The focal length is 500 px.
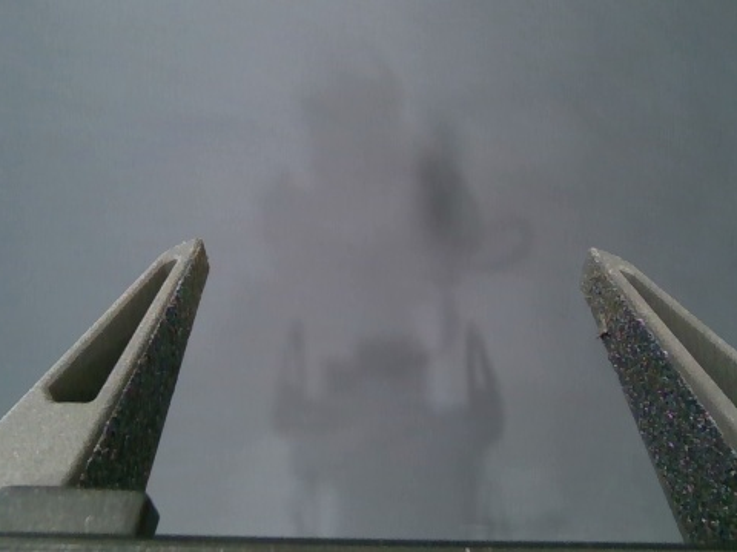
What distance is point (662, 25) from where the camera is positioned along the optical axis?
12.42 inches

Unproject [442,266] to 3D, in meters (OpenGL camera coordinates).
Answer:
(0.045, 0.006, -0.305)

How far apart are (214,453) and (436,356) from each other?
147 millimetres

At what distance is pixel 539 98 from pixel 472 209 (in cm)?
8.3

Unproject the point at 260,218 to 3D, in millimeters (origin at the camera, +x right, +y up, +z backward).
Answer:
(-69, 37, -314)

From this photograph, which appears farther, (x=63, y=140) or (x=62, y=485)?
(x=63, y=140)

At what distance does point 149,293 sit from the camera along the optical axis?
100 millimetres

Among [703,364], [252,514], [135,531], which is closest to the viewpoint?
[135,531]

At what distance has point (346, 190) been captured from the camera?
314mm

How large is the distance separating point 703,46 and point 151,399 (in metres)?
0.37

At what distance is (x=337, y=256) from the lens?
309 millimetres

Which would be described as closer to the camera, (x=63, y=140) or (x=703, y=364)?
(x=703, y=364)

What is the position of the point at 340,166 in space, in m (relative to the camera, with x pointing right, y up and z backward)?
(-0.018, 0.070, -0.316)

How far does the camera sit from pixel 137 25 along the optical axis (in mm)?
332

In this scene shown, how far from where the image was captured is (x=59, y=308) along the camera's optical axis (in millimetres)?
310

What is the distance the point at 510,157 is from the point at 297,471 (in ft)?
0.76

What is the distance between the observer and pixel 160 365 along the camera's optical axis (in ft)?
0.30

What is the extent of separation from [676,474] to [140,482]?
0.09 meters

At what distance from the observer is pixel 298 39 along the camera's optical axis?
0.33 meters

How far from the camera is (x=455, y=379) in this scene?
0.978 ft

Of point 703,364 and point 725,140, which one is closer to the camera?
point 703,364

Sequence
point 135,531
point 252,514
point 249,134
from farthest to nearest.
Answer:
point 249,134, point 252,514, point 135,531

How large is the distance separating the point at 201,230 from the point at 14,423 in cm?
25.4
